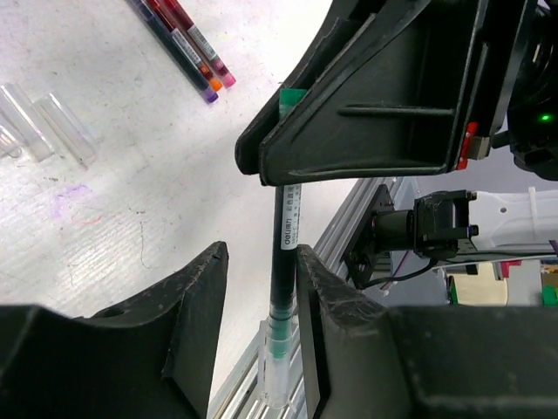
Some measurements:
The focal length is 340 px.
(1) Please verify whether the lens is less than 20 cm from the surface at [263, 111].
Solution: Yep.
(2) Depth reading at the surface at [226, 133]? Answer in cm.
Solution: 31.2
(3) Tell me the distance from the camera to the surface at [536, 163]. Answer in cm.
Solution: 22.1
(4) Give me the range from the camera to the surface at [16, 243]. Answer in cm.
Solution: 18.0
